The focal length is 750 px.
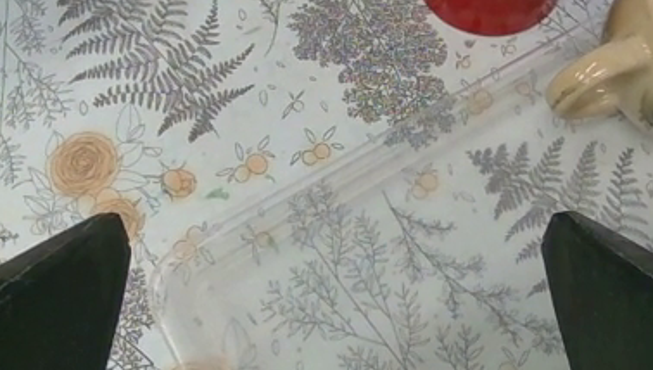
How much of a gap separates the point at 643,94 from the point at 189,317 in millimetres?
250

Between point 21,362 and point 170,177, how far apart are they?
1.038ft

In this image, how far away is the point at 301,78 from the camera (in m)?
0.434

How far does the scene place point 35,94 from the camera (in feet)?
1.446

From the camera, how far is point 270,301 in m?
0.388

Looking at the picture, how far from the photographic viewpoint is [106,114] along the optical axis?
1.422ft

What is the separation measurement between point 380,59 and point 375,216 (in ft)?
0.318

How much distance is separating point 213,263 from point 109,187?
0.246 ft

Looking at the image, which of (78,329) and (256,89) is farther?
(256,89)

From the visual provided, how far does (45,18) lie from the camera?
1.511ft

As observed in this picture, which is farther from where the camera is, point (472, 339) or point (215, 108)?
point (215, 108)

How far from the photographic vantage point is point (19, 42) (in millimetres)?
455

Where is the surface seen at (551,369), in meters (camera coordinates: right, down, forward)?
(0.110, 0.089, 0.367)

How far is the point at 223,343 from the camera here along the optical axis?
1.253ft

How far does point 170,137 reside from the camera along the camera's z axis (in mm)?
425

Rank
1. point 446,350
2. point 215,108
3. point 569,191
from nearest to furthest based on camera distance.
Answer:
point 446,350
point 569,191
point 215,108

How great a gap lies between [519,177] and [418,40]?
0.101m

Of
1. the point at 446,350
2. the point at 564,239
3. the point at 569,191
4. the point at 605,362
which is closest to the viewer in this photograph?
the point at 605,362

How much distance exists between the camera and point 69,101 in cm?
43.8

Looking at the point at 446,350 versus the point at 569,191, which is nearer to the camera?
the point at 446,350

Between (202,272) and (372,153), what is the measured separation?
111 mm

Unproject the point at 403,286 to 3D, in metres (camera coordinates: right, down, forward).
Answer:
(0.039, 0.051, 0.387)

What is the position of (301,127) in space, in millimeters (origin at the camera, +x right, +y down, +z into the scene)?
(-14, -33, 422)
